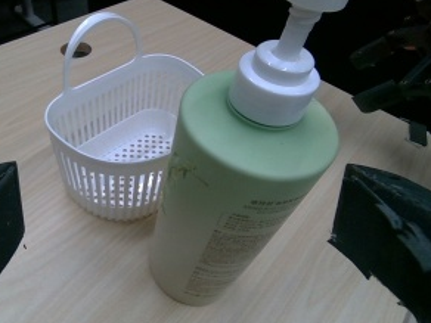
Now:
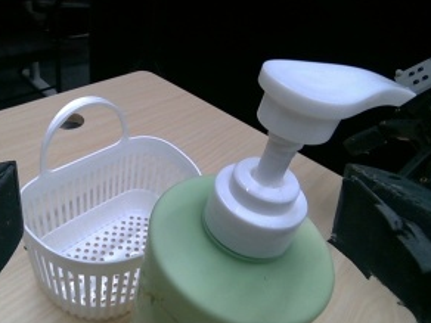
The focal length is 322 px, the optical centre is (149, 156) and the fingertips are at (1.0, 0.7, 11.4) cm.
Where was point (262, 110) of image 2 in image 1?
out of view
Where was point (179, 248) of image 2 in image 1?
[208, 124]
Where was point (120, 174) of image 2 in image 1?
[135, 94]
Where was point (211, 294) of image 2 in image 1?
[238, 155]
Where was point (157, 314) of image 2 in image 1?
[188, 185]
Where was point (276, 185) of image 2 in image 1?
[294, 59]
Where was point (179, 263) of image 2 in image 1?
[209, 135]
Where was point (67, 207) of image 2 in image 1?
[88, 126]
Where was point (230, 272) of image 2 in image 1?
[254, 139]
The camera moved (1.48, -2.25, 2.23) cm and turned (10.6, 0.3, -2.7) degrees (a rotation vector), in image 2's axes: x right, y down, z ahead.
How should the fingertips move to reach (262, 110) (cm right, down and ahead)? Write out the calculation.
In image 1: out of view, so can't triangulate
Estimated depth: about 10.1 cm
Right of the camera = (x - centre x) * depth / focal length = (262 - 149) * 10.1 / 322 = 3.5 cm
Down from the camera = (y - centre y) * depth / focal length = (110 - 156) * 10.1 / 322 = -1.4 cm
Offset = (right, down, depth) - fingertips = (3.5, -1.4, 10.1) - (1.0, 0.7, 11.4) = (2.5, -2.1, -1.3) cm
Between the fingers? no
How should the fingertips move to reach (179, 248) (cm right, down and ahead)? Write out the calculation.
In image 1: (208, 124)
Lens distortion: small
With the camera's turn undone = (208, 124) rotated by (-10.6, -0.3, 2.7) degrees = (206, 187)
Shift in y = 187 - 248 = -61 px
Pixels from centre = 187 - 156 = 31 px
Depth = (focal length * move down - pixels from centre * move ahead) / shift = (322 * (-2.25) - 31 * 2.23) / (-61) = (-724.5 - 69.13) / (-61) = -793.63 / (-61) = 13.0 cm
Right of the camera = (x - centre x) * depth / focal length = (179 - 149) * 13.0 / 322 = 1.2 cm
Down from the camera = (y - centre y) * depth / focal length = (248 - 156) * 13.0 / 322 = 3.7 cm
Offset = (right, down, depth) - fingertips = (1.2, 3.7, 13.0) - (1.0, 0.7, 11.4) = (0.2, 3.0, 1.6) cm
Between the fingers? no
